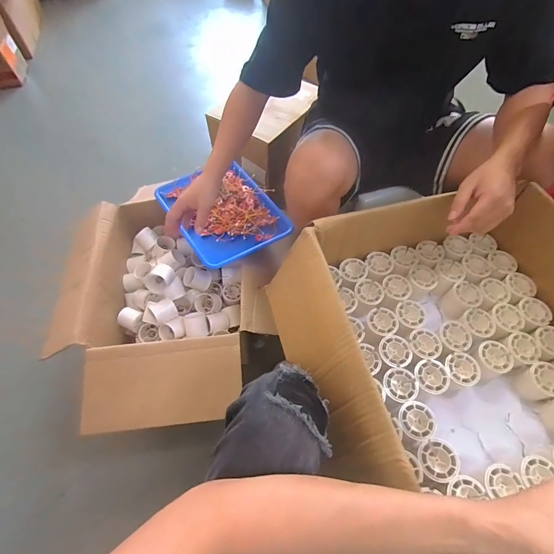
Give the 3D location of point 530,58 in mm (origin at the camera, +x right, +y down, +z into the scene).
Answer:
(463, -399, 592)

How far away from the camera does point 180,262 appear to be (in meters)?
0.89

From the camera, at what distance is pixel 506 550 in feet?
0.83

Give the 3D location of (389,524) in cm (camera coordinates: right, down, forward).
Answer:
(9.3, 20.4, 26.7)

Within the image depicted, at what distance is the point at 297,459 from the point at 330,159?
483 millimetres

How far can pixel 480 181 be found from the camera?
51.5cm

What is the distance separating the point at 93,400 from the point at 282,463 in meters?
0.49

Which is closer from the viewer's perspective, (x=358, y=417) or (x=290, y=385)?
(x=290, y=385)

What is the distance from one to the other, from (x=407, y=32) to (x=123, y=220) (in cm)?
81.7

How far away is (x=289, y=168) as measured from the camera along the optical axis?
2.052ft

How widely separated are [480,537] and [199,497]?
235 millimetres

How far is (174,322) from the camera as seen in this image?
779mm

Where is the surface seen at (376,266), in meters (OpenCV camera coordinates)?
(0.199, -0.021, 0.650)

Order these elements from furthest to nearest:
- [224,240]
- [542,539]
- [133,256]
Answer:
[133,256], [224,240], [542,539]

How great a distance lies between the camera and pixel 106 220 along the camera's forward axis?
0.86 meters

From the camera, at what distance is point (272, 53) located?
68.1 centimetres

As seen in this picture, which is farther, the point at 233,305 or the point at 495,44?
the point at 233,305

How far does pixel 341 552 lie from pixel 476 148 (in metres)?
0.77

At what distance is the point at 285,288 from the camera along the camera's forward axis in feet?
1.94

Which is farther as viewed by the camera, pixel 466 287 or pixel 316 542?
pixel 466 287

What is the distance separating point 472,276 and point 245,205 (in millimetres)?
556

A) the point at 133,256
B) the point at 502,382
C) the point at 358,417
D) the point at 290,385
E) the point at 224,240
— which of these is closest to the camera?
the point at 290,385

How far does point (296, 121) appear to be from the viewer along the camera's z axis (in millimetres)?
1007
